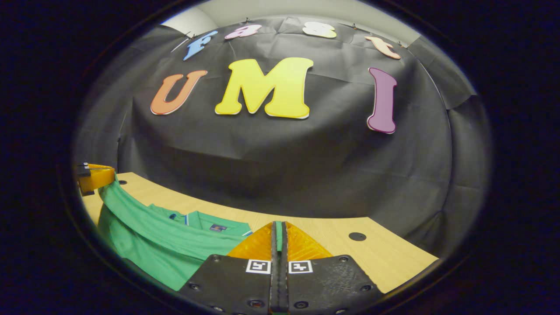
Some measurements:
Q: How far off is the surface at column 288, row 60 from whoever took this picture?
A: 425 millimeters.
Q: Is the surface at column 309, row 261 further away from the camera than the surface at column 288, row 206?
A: nope
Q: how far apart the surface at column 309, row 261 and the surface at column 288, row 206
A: Best guess: 413 millimeters.
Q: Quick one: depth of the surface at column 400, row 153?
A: Its depth is about 390 millimeters.
